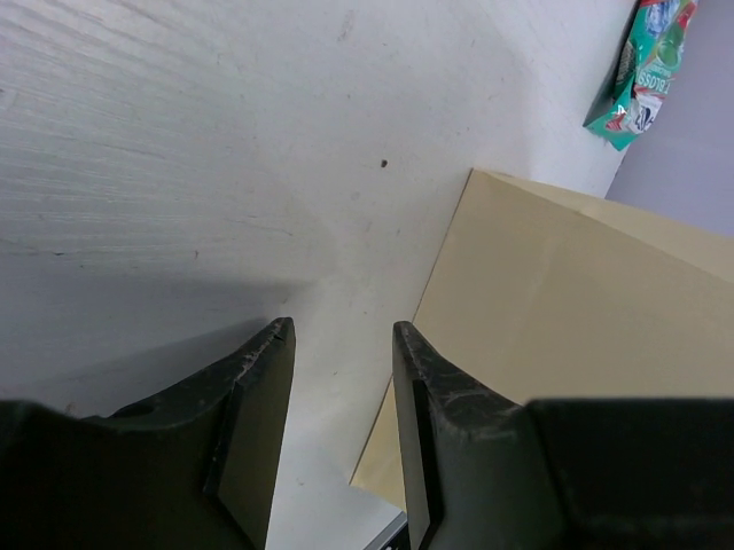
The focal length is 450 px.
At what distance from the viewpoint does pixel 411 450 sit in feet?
0.315

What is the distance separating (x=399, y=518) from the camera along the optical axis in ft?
1.470

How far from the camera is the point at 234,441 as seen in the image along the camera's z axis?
0.082 m

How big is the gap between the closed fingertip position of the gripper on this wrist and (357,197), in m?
0.046

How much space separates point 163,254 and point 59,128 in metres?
0.035

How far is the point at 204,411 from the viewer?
0.072 metres

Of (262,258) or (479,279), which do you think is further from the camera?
(479,279)

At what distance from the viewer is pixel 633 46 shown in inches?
13.34

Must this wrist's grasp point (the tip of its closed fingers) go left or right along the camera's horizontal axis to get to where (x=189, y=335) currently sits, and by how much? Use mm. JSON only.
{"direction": "left", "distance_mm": 41}

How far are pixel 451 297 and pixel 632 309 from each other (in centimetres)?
8.3

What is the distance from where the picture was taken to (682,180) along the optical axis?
24.21 inches

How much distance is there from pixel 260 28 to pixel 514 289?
0.162 m

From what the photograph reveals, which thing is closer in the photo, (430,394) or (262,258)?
(430,394)

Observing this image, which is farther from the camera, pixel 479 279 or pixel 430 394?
pixel 479 279

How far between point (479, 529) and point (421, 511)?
0.102ft

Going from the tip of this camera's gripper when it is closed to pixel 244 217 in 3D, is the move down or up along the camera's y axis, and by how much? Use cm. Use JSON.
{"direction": "up", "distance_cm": 3.3}

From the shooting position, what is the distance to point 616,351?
189 mm

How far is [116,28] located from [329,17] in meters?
0.055

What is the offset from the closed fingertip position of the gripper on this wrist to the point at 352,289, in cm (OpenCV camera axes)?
(0.3, -1.3, 3.3)

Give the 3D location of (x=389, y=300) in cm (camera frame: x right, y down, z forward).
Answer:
(1.5, 1.0, 21.3)

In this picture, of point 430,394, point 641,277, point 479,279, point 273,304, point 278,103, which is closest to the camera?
point 430,394

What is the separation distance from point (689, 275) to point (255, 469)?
0.176 meters

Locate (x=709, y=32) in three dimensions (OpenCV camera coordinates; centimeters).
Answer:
(46.4, -32.6, 59.0)

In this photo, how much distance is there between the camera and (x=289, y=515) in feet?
0.750

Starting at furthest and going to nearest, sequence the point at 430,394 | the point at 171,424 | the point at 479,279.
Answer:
the point at 479,279 > the point at 430,394 > the point at 171,424

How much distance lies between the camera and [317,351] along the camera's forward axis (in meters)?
0.181

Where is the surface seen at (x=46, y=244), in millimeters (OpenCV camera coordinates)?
(-59, -7, 85)
